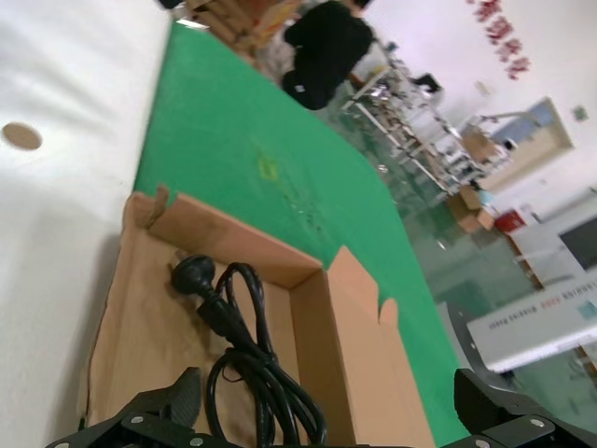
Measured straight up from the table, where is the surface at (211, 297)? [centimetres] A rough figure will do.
4cm
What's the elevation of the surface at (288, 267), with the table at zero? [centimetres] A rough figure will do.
3cm
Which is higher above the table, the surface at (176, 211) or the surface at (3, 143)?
the surface at (176, 211)
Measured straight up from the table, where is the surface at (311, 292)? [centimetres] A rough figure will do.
3cm
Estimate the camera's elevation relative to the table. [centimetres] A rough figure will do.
26cm
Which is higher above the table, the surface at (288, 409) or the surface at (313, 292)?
the surface at (288, 409)
